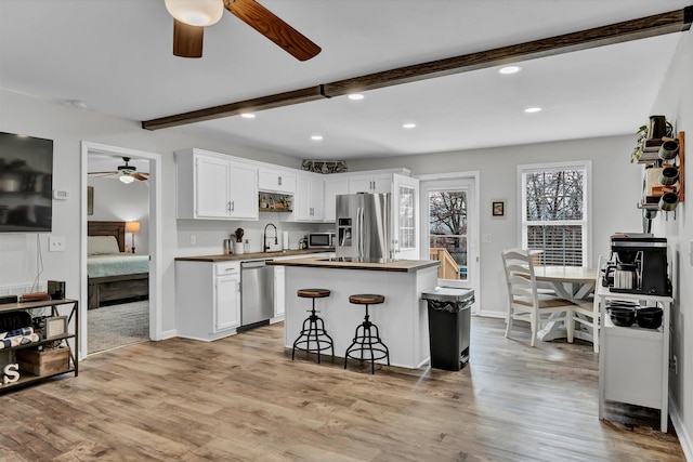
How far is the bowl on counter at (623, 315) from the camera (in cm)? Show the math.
Endpoints: (609, 316), (635, 316)
Actual span ≈ 16.7 cm
Span in pixels = 635 − 609 = 26 px
Focal length ≈ 430 px
Depth = focal length × actual span ÷ span in pixels = 430 × 16.7 ÷ 26 = 276.2 cm
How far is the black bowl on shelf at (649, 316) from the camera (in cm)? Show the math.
Endpoints: (635, 317), (662, 317)
Actual span ≈ 17.1 cm
Span in pixels = 662 − 635 = 27 px
Depth = focal length × actual span ÷ span in pixels = 430 × 17.1 ÷ 27 = 272.3 cm
